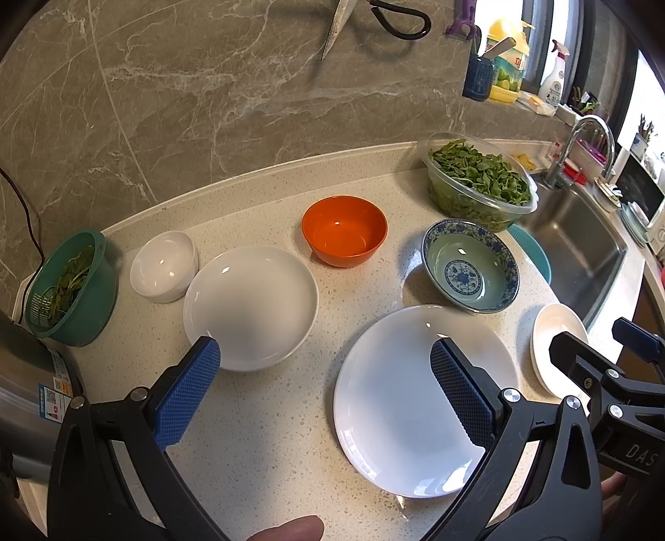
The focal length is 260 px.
1. Find out if the medium white plate at <249, 304> is farther than 150 millimetres from the camera
yes
2. How far back from the lens is the large white plate at <407, 400> in mm?
approx. 245 millimetres
3. Tell which is farther away: point <353, 435> or the orange bowl at <345, 231>.
the orange bowl at <345, 231>
4. I'm wondering how far the small white bowl at <164, 266> is from the large white plate at <407, 400>. [mm]
approx. 366 millimetres
5. How far does the blue-patterned bowl at <470, 266> sit from the orange bowl at <345, 231> in mm?
approx. 189 millimetres
